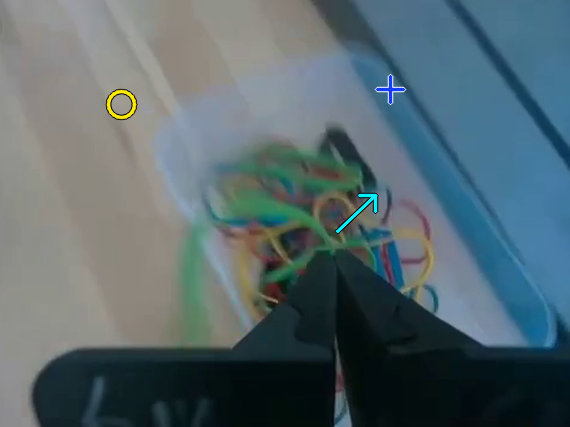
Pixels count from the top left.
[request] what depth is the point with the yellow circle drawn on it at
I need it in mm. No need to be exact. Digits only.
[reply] 269
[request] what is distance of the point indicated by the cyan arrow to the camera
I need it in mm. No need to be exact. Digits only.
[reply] 287
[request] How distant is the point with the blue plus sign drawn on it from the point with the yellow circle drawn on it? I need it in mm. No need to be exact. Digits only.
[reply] 211
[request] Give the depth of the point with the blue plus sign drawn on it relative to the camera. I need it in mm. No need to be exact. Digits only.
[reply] 322
